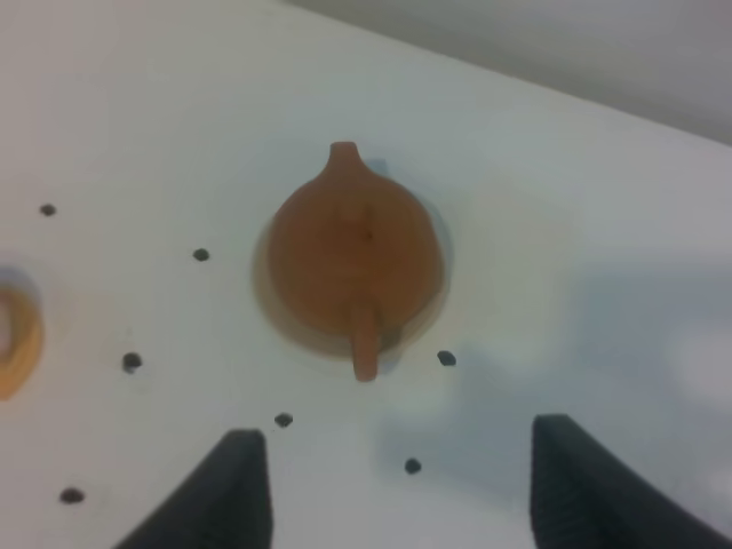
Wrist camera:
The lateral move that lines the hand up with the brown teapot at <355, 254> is 0.002 meters to the left.
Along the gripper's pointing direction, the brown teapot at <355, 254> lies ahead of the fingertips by 0.246 meters.
